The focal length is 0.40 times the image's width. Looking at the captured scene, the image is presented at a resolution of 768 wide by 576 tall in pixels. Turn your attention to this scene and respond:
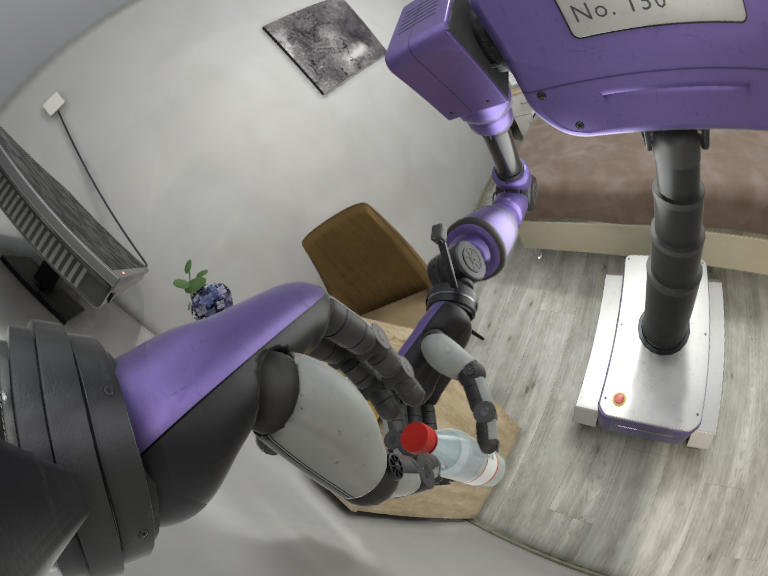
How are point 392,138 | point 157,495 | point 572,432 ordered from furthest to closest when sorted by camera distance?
point 392,138 → point 572,432 → point 157,495

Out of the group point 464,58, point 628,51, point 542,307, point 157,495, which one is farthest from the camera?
point 542,307

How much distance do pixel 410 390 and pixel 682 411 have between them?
93.8 centimetres

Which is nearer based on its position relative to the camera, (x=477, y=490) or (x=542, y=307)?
(x=477, y=490)

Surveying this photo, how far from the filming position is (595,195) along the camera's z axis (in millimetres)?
986

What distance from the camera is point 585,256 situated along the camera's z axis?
141.0 centimetres

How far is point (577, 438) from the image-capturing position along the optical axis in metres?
0.93

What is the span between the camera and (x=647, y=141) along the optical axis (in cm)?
35.9

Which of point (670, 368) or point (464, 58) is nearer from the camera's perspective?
point (464, 58)

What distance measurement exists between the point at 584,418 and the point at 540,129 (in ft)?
4.89

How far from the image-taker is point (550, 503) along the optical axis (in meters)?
0.83

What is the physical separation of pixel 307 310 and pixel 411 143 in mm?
1830

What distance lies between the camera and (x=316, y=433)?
118 mm

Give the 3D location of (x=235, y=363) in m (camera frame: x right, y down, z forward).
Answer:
(-0.055, 0.028, 0.101)

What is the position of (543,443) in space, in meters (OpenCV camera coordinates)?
(0.644, 0.628, 1.010)

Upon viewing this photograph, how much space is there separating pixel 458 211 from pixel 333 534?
2040 mm

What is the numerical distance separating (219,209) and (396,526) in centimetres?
123.6

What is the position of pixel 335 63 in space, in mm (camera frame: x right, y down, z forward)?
(-259, -1200, 1317)

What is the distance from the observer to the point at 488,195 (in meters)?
2.30

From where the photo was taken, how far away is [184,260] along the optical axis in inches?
39.52

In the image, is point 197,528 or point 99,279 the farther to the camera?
point 99,279

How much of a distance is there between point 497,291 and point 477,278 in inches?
48.95

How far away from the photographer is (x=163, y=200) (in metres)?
0.92
